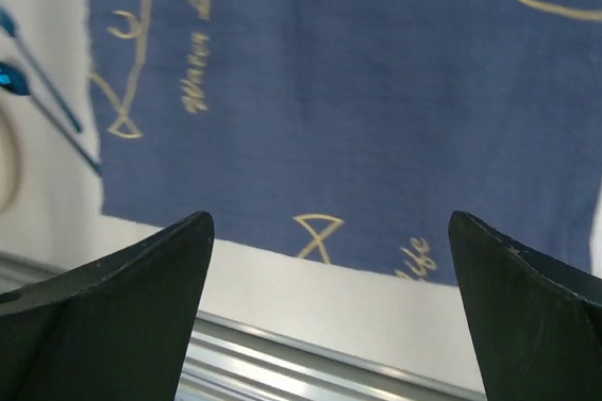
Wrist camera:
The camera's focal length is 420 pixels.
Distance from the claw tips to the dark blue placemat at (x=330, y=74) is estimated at 252 millimetres.
